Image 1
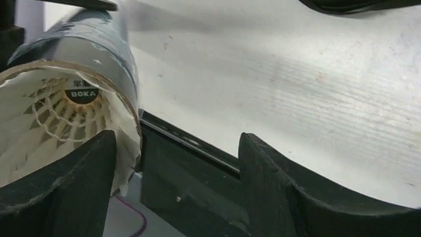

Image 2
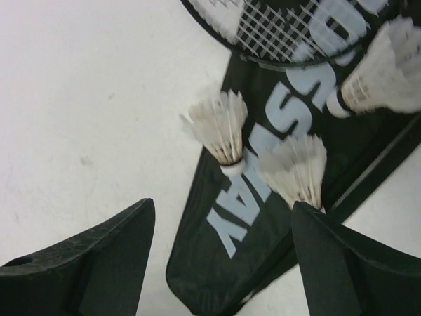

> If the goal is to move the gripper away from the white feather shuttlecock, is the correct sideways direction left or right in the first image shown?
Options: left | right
right
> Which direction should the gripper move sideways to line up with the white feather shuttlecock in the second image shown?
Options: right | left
right
